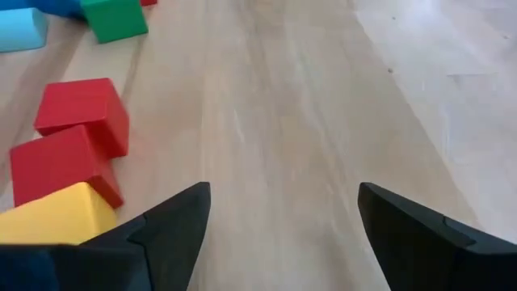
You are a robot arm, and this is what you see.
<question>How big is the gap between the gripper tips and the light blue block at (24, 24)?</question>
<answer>about 0.216 metres</answer>
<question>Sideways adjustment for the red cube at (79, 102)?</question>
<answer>left: 0.097 metres</answer>
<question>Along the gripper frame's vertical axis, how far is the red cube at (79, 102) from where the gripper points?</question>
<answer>up: 0.032 metres</answer>
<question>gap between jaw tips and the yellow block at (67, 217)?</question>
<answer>about 0.081 metres</answer>
